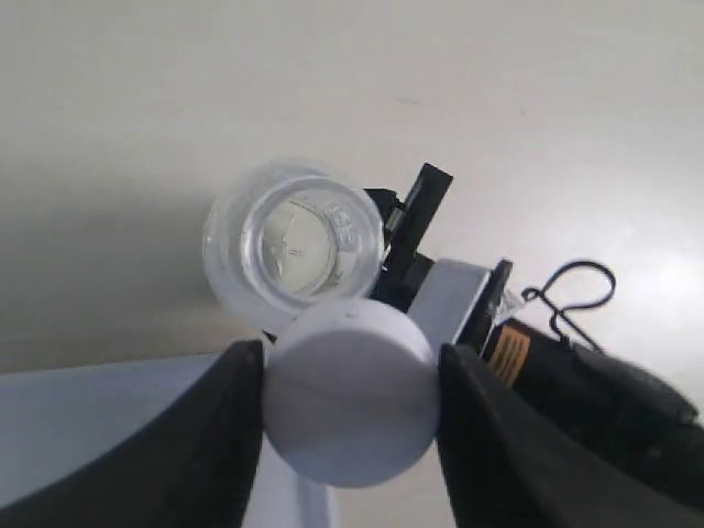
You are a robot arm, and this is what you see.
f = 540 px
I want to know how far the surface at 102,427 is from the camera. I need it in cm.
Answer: The depth is 31.8 centimeters.
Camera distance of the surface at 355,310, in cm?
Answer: Somewhere near 11.3 centimeters.
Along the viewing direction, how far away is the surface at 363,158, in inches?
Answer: I'd estimate 15.7 inches.
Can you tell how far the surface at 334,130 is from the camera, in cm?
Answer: Close to 39.0 centimeters.
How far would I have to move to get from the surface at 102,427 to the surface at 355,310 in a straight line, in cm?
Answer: roughly 26.8 centimeters
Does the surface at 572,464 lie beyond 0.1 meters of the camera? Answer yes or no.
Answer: No
